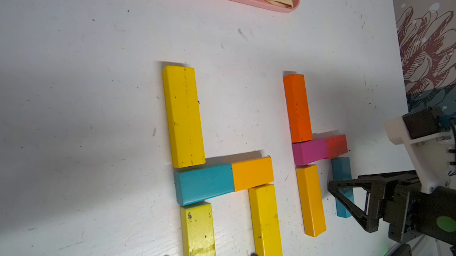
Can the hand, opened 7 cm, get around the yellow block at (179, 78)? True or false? true
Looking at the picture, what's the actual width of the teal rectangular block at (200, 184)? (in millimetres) 28 mm
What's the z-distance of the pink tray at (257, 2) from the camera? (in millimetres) 253 mm
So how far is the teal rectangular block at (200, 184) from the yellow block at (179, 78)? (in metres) 0.098 m
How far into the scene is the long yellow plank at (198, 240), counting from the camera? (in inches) 7.4 in
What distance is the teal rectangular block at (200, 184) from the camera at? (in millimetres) 191 mm
